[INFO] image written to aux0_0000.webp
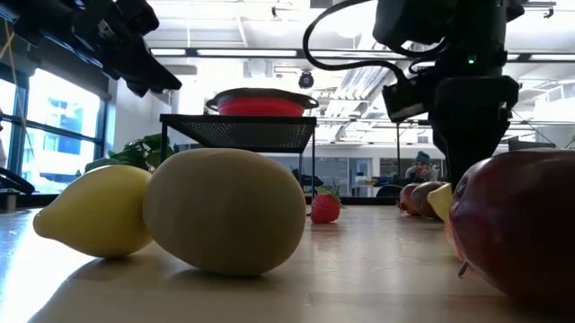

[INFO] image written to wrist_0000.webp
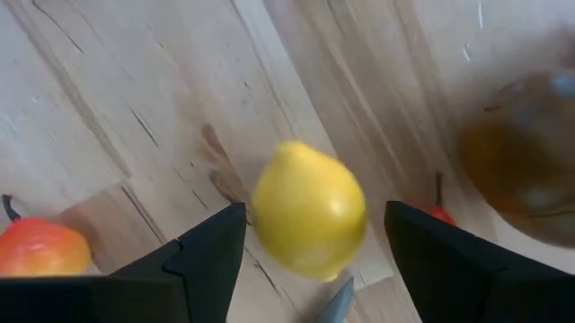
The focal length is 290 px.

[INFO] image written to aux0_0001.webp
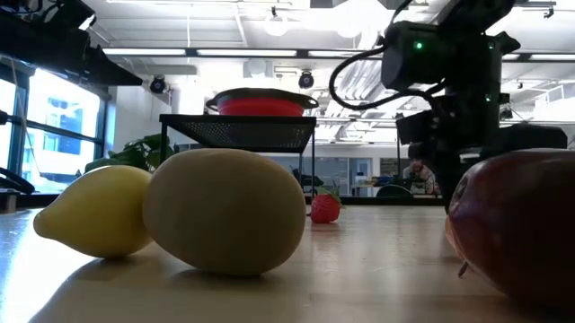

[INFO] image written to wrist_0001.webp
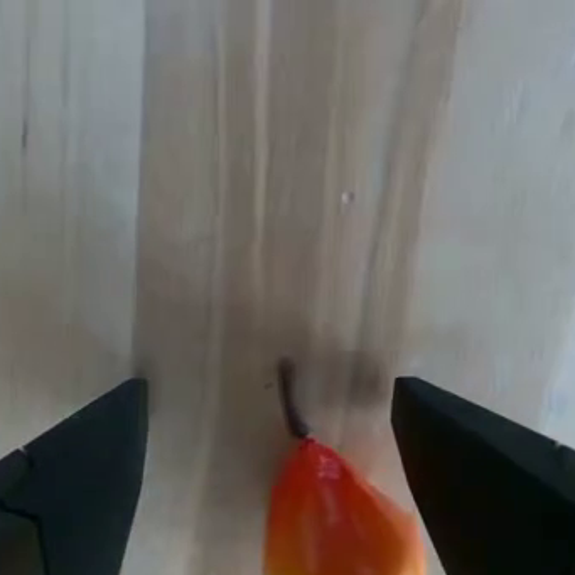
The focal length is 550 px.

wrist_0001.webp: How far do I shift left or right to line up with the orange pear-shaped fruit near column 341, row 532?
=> 10mm right
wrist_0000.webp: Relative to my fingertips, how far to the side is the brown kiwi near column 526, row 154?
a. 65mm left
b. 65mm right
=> b
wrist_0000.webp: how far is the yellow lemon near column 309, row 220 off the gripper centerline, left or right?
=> 5mm left
